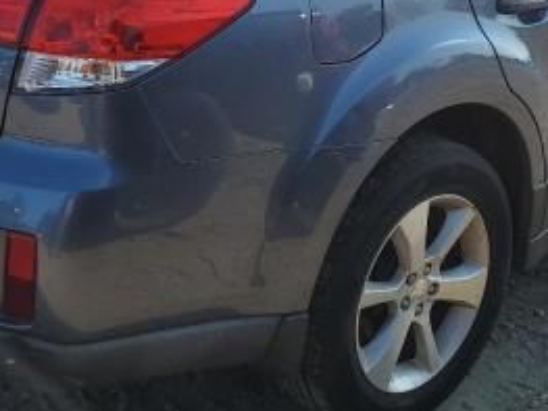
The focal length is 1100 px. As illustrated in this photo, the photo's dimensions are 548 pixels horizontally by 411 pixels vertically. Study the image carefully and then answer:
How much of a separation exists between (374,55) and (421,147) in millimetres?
339

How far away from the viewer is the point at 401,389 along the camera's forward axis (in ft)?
9.64

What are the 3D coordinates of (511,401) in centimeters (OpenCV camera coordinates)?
(68, 55, 319)

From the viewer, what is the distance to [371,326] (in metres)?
2.90

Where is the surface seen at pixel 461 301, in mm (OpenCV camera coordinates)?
(509, 258, 3012)

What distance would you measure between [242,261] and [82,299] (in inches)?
14.4

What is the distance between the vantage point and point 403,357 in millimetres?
3016

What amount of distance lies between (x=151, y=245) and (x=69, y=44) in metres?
0.44

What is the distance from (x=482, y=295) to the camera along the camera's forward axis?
306 cm

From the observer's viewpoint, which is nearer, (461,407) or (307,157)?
(307,157)

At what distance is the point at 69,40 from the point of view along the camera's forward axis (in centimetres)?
216

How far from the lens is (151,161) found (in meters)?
2.20

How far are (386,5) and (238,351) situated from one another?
0.86m

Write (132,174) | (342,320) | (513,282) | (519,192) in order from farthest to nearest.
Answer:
(513,282)
(519,192)
(342,320)
(132,174)

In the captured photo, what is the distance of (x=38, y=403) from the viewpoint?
119 inches

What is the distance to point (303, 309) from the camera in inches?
101

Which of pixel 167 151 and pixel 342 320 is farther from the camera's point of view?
pixel 342 320

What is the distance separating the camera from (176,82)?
219 cm

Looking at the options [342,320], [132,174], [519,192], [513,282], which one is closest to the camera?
[132,174]

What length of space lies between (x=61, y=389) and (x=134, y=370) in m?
0.43

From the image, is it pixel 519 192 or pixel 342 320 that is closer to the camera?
pixel 342 320

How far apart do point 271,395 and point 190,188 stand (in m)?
1.05

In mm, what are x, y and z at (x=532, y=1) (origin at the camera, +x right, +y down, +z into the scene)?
(694, -546, 2898)
